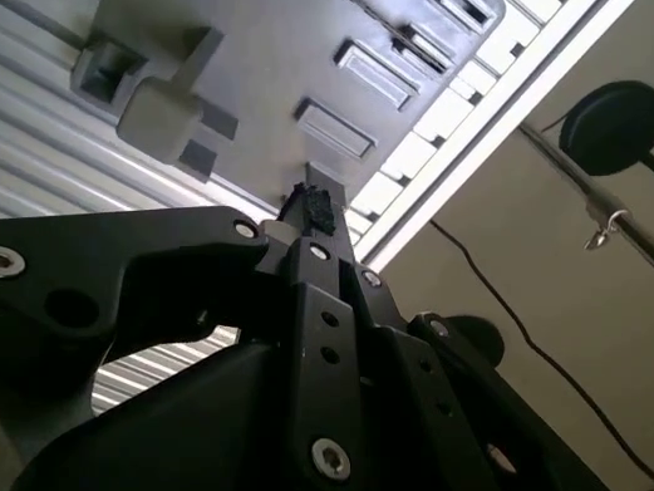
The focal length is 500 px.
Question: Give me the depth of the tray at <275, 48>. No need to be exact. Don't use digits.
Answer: Thirty-two centimetres.

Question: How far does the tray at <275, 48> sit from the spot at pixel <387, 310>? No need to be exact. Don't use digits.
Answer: Twenty-five centimetres.

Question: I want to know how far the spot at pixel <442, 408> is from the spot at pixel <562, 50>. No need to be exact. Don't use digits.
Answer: Thirty-three centimetres.

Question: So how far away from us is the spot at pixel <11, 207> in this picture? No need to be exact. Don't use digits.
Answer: Thirty-eight centimetres.

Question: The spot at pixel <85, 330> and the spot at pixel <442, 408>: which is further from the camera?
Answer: The spot at pixel <442, 408>.

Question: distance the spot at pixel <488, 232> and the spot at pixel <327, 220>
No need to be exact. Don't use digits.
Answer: One hundred thirty-two centimetres.

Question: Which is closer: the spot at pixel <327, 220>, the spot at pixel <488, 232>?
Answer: The spot at pixel <327, 220>.

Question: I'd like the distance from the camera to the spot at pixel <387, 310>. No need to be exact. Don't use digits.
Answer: Eleven centimetres.

